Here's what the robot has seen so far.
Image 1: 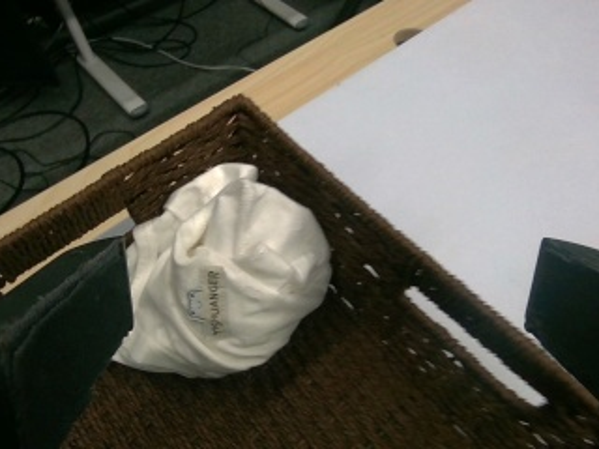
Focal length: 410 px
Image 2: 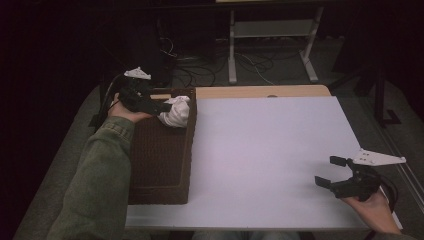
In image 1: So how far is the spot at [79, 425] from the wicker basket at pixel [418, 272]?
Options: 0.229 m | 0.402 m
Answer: 0.229 m
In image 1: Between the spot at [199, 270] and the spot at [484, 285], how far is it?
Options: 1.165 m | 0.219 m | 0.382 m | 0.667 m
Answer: 0.219 m
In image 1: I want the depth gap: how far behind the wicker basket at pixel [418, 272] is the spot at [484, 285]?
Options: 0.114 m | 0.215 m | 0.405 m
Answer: 0.114 m
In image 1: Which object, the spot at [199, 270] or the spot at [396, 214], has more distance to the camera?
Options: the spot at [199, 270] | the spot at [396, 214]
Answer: the spot at [396, 214]
